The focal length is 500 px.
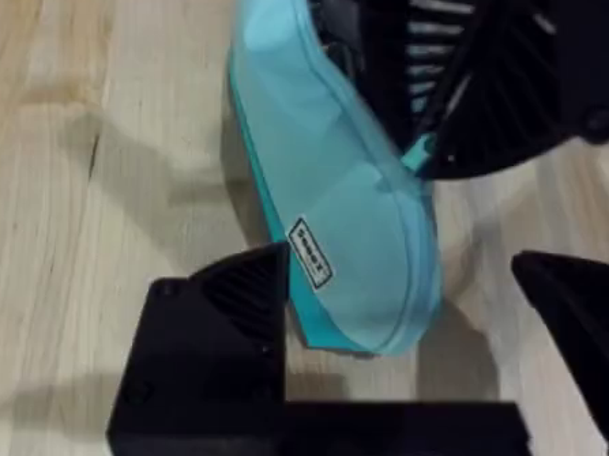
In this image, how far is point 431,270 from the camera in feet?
0.669

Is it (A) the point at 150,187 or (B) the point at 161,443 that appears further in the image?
(A) the point at 150,187

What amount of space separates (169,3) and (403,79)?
0.783 ft

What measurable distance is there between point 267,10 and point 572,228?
0.235 meters

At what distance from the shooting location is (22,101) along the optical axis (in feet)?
0.964

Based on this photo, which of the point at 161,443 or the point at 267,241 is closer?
the point at 161,443

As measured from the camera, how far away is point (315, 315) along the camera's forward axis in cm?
24.8

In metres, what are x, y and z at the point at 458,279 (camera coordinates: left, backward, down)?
(-0.092, -0.299, 0.031)

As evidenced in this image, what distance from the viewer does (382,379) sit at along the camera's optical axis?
0.267 m

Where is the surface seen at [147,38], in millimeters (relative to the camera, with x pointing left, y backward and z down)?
(104, -328, -126)

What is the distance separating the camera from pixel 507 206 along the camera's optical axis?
325 mm

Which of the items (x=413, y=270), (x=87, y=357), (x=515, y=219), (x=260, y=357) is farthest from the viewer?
(x=515, y=219)

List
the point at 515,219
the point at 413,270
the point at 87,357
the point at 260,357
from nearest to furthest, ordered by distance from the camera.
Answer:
the point at 260,357 → the point at 413,270 → the point at 87,357 → the point at 515,219

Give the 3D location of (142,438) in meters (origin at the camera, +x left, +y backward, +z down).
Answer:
(0.038, -0.115, 0.049)

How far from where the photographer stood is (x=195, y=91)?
31.8 centimetres

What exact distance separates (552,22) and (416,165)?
67 mm

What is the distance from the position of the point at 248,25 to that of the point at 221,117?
65mm

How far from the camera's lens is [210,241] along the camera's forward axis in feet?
0.919

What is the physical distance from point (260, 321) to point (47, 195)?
0.180m

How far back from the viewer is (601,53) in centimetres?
11.6

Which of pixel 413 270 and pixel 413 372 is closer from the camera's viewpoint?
pixel 413 270

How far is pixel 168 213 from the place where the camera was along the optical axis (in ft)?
0.926

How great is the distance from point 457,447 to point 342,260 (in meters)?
0.125
